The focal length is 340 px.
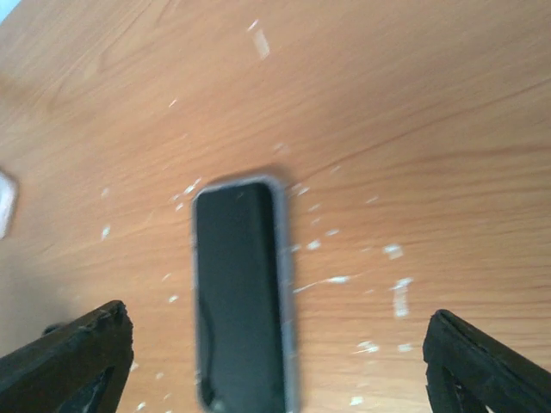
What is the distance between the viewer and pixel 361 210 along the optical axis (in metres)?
0.187

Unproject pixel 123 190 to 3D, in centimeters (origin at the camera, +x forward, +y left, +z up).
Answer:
(30.7, 13.9, 1.3)

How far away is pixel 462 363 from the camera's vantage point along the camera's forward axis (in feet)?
0.253

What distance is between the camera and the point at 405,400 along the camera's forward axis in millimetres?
165

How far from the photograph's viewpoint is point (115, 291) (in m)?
0.297

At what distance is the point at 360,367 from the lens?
0.178 m

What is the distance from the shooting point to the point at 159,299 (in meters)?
0.265

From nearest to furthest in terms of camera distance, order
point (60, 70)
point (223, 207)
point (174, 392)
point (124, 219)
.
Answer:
point (223, 207), point (174, 392), point (124, 219), point (60, 70)

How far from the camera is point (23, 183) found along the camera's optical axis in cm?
42.0

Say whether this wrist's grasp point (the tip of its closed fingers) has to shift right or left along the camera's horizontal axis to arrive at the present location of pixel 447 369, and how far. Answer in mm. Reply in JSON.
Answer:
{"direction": "right", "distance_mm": 42}

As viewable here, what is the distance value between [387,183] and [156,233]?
188 millimetres

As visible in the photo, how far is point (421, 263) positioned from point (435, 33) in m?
0.121

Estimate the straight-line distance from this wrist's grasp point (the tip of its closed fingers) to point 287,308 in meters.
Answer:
0.103

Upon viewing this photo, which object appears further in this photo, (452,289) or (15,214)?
(15,214)

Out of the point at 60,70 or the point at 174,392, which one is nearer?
the point at 174,392

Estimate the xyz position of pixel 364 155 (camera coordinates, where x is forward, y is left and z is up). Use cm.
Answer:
(19.0, -5.0, 2.8)

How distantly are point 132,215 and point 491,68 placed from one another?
0.911ft

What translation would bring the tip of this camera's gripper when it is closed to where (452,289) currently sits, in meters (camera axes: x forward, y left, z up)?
(0.064, -0.083, -0.008)

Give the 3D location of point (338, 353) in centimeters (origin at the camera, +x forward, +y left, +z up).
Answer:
(18.5, -3.5, -8.2)

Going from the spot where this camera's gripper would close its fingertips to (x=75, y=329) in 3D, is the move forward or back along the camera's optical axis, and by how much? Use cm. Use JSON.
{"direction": "back", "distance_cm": 2.3}

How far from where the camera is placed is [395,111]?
7.21 inches

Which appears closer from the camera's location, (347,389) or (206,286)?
(347,389)

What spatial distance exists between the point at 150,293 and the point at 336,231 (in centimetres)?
16.8

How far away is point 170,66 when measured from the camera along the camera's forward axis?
29.2cm

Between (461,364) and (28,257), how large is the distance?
0.457 metres

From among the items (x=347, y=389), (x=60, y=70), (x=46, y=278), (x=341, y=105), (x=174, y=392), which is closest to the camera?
(x=347, y=389)

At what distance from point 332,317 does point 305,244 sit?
4.4 cm
